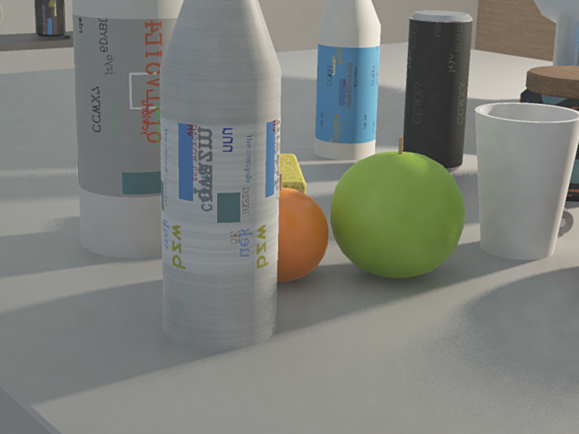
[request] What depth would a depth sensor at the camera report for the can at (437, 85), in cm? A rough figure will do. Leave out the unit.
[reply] 87
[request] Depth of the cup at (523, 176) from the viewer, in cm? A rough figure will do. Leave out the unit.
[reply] 65
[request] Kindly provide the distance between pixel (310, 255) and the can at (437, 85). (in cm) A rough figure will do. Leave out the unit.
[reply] 32
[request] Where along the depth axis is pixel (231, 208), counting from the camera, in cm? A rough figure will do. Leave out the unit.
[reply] 50
